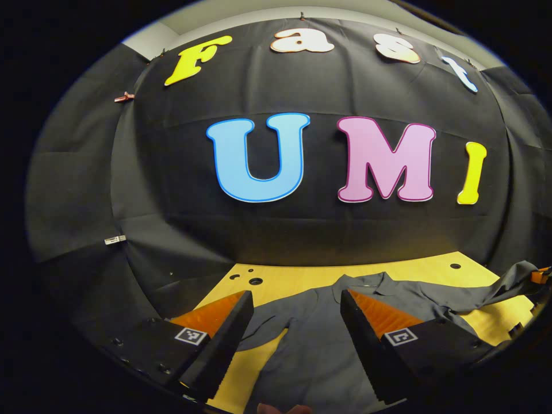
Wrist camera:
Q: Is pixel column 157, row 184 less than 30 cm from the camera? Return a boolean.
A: False
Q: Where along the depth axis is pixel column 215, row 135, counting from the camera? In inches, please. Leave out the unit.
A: 21.4
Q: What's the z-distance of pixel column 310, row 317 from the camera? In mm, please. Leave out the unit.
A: 400
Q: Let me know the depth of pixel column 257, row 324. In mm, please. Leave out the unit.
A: 388
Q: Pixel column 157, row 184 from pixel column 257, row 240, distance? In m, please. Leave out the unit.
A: 0.478
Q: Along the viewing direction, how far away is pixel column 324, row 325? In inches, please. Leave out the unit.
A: 14.3
